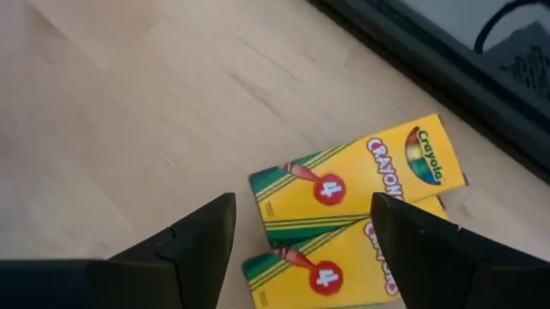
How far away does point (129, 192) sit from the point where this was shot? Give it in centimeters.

About 15 cm.

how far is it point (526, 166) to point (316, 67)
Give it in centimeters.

Roughly 12 cm in a straight line.

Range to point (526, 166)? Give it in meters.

Roughly 0.14 m from the viewpoint.

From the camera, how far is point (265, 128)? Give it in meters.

Maybe 0.15 m.

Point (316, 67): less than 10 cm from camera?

nope

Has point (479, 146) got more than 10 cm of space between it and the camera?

yep

